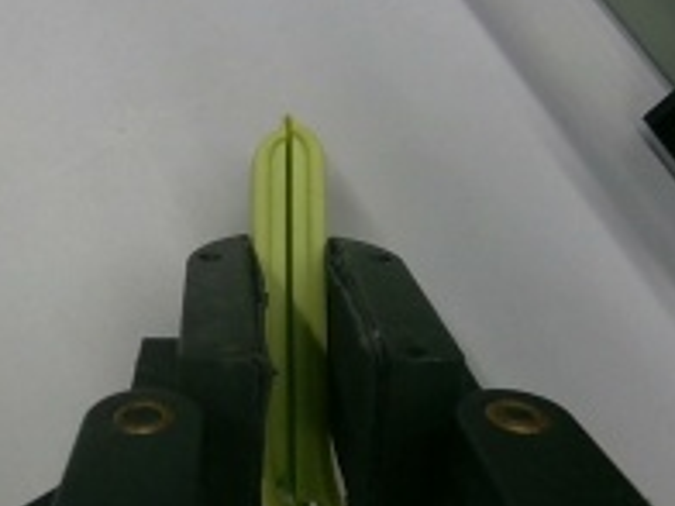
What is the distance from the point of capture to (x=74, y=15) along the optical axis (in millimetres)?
132

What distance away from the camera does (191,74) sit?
13.1cm

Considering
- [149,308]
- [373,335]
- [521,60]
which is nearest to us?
[373,335]

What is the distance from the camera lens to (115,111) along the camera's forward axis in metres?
0.127

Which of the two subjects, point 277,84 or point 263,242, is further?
point 277,84

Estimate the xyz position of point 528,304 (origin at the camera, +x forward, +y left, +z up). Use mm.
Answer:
(126, -30, -8)

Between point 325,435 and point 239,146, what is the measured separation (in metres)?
0.058

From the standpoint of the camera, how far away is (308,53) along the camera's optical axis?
5.29 inches

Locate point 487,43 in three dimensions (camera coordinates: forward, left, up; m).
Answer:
(0.139, -0.026, 0.037)

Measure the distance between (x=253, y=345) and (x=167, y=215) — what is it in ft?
0.185

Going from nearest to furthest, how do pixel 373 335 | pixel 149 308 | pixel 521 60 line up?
1. pixel 373 335
2. pixel 149 308
3. pixel 521 60

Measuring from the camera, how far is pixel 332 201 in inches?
5.01

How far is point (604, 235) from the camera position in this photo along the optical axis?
0.429 ft

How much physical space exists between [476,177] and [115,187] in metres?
0.061

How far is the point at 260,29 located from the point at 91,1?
32 millimetres

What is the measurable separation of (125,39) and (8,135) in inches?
1.08

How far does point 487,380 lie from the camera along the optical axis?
0.122 meters

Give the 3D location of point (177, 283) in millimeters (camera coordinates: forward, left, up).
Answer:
(120, 26, -5)

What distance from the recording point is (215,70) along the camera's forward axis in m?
0.132

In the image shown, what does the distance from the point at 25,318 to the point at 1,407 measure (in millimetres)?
15

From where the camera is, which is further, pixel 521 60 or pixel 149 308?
pixel 521 60

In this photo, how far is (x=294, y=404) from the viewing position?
0.088 metres

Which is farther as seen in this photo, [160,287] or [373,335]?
[160,287]
